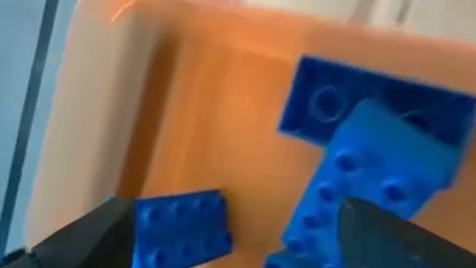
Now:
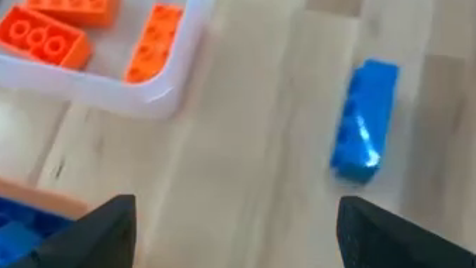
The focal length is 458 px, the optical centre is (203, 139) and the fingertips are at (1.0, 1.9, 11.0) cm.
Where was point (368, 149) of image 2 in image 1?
out of view
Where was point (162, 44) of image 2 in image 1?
out of view
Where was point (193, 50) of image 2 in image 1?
out of view
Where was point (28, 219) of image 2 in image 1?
[377, 93]
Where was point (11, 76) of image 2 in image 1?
out of view
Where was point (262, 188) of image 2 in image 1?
out of view
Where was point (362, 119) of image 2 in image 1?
out of view
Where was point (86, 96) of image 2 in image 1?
out of view
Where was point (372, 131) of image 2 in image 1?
out of view
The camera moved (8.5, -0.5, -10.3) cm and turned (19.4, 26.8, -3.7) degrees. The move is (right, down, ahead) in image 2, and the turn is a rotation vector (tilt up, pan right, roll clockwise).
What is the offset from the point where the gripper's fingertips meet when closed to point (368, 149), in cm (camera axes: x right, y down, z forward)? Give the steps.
In image 1: out of view, so can't triangulate
Depth ≈ 24.8 cm
Right of the camera = (x − centre x) × depth / focal length = (368 − 203) × 24.8 / 458 = 8.9 cm
Down from the camera = (y − centre y) × depth / focal length = (149 − 139) × 24.8 / 458 = 0.5 cm
From the fingertips = (right, down, depth) − fingertips = (8.9, 0.5, 24.8) − (1.0, 1.9, 11.0) = (7.9, -1.4, 13.8) cm
Between the fingers? no
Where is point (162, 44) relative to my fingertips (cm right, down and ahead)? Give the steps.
In image 1: out of view, so can't triangulate
Depth ≈ 29.9 cm
Right of the camera = (x − centre x) × depth / focal length = (162 − 203) × 29.9 / 458 = -2.7 cm
Down from the camera = (y − centre y) × depth / focal length = (44 − 139) × 29.9 / 458 = -6.2 cm
From the fingertips = (right, down, depth) − fingertips = (-2.7, -6.2, 29.9) − (1.0, 1.9, 11.0) = (-3.7, -8.1, 18.9) cm
Between the fingers? no
